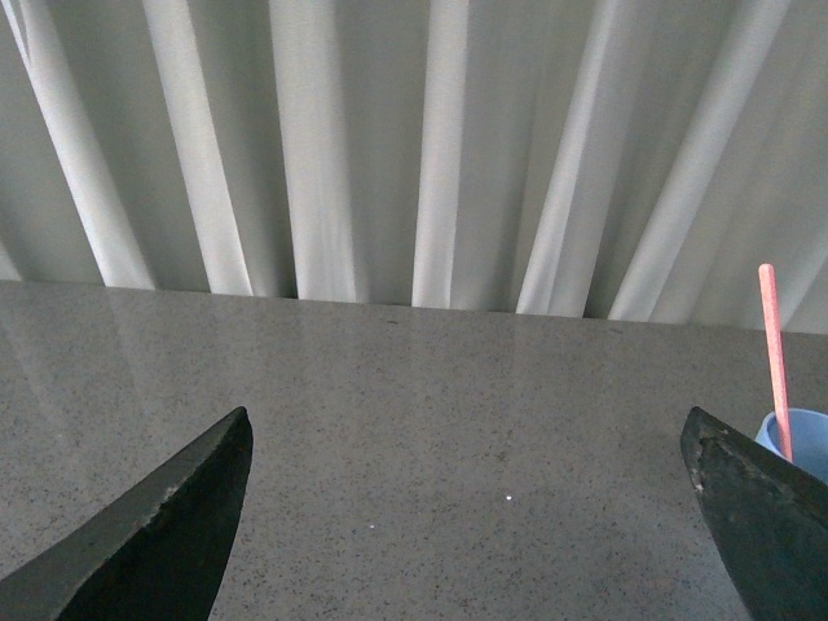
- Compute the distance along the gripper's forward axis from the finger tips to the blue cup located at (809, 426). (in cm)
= 20.6
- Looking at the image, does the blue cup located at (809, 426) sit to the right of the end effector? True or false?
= true
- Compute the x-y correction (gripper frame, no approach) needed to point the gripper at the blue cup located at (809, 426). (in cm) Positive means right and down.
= (28.1, 18.6)
